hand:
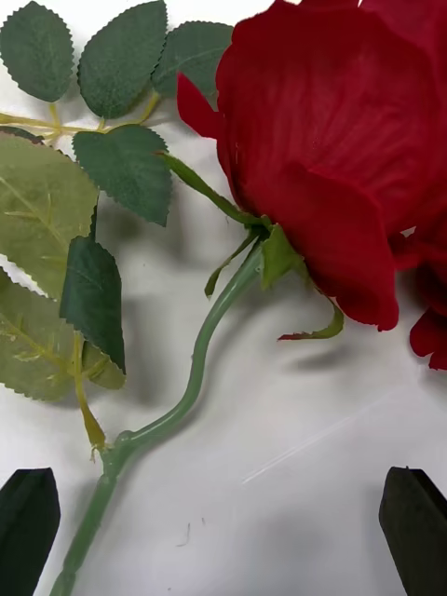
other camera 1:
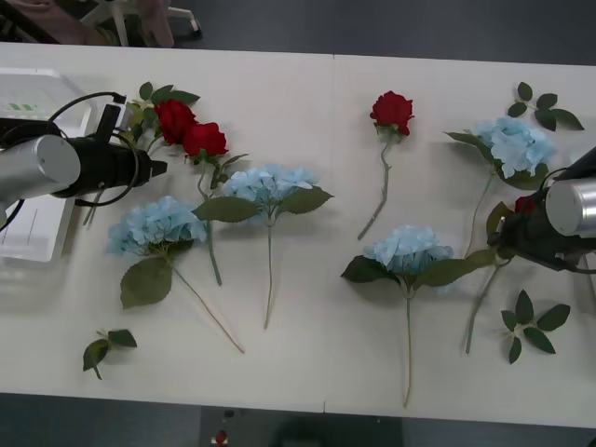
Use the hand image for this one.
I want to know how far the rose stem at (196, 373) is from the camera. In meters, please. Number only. 0.129
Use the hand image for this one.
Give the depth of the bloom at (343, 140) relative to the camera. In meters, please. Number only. 0.086
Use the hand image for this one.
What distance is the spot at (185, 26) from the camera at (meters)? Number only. 0.154
